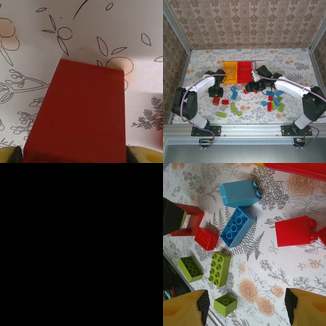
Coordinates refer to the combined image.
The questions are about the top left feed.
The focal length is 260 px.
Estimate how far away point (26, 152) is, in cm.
7.9
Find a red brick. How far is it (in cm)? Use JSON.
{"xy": [82, 116], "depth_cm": 9.2}
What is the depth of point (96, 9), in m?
0.112
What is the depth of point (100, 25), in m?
0.116
